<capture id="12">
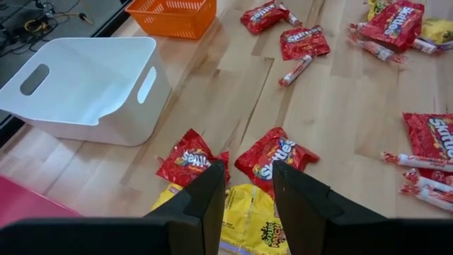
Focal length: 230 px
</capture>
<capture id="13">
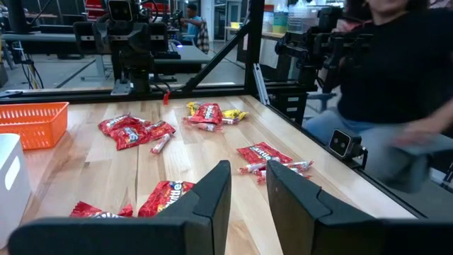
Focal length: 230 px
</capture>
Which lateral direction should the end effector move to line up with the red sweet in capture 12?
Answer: Right
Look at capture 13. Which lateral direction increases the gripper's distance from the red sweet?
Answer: Right
